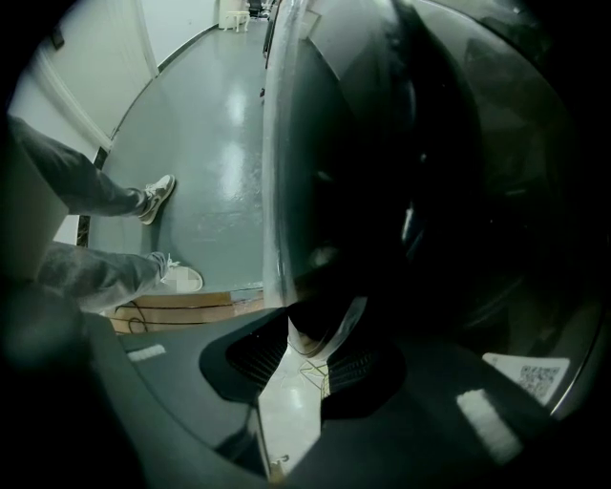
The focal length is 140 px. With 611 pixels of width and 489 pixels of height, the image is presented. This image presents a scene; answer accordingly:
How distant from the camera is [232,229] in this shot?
0.636 m

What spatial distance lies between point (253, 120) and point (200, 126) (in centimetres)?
34.1

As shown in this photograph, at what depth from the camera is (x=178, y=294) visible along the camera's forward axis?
1.833 ft

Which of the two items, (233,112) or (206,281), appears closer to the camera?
(206,281)

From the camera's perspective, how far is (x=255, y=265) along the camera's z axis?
649 millimetres

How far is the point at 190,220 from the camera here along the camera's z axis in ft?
1.911

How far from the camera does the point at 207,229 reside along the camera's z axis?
1.968 feet

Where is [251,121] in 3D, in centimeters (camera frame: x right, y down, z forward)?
(-34.8, -73.6, 74.0)

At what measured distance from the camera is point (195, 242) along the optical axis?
57.9 centimetres

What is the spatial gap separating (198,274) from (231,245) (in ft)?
0.705

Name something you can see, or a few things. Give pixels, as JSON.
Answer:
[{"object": "door", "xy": [419, 191]}]

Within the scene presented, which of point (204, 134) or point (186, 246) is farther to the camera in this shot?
point (204, 134)

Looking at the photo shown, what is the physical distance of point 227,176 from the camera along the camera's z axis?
661 millimetres

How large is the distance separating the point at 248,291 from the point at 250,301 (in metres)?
0.048

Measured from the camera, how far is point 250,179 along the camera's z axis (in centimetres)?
69.5

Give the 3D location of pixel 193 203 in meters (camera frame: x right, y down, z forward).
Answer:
(-0.555, -0.165, 0.594)

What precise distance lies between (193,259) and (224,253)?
158 mm
